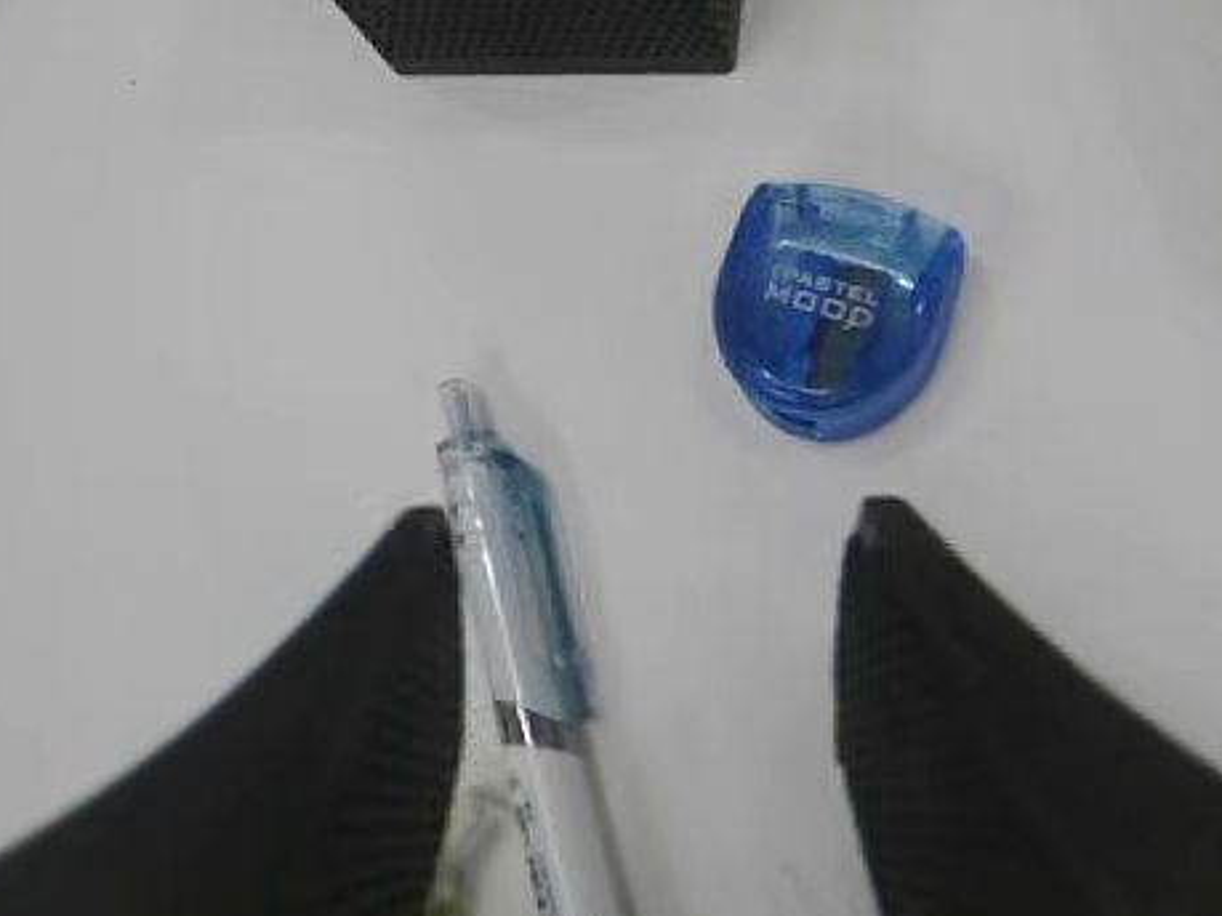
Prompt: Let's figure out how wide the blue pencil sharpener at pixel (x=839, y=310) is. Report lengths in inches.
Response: About 1.5 inches, judging by the image.

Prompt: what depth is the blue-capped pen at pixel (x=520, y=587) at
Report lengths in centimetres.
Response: Roughly 21.3 centimetres.

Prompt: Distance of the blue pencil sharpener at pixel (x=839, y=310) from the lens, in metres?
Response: I'd say 0.208 metres.

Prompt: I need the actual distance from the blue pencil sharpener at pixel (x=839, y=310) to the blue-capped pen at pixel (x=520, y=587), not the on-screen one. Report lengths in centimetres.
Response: roughly 6.9 centimetres

